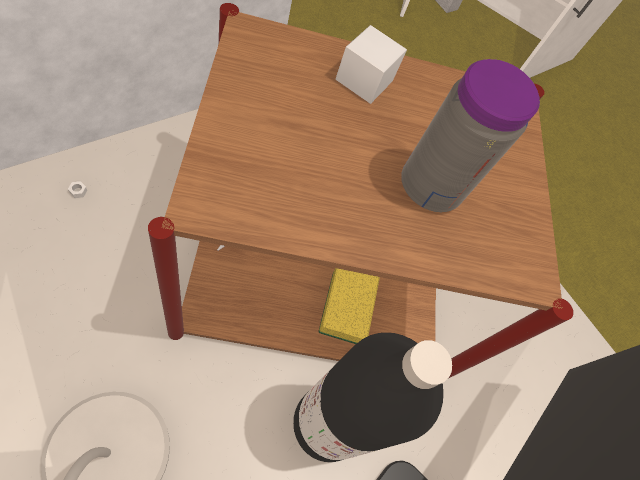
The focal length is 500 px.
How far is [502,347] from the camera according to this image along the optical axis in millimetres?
501

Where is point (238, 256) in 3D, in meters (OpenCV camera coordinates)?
(-0.110, 0.022, 0.675)

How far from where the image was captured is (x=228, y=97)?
45.3cm

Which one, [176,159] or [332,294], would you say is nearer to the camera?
[332,294]

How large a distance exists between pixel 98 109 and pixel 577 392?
1.027 metres

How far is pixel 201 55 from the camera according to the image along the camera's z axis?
1.110 meters

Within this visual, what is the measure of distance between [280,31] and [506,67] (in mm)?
244

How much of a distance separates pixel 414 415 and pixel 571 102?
6.608 feet

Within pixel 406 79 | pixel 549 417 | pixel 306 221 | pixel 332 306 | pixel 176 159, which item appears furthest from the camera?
pixel 176 159

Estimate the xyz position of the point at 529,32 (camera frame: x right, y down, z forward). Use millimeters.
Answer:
(905, -897, 2169)

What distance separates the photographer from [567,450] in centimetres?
46.3

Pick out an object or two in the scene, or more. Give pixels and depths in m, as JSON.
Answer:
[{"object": "sponge", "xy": [349, 306], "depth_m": 0.643}, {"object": "bottle", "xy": [373, 398], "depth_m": 0.374}]

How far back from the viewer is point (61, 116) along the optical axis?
1.040 m

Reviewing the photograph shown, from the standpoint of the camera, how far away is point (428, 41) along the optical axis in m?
2.002

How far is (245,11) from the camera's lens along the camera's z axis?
1.072 metres

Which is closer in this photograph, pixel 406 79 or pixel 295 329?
pixel 406 79

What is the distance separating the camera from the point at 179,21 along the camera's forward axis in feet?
3.284

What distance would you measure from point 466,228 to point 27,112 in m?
0.921
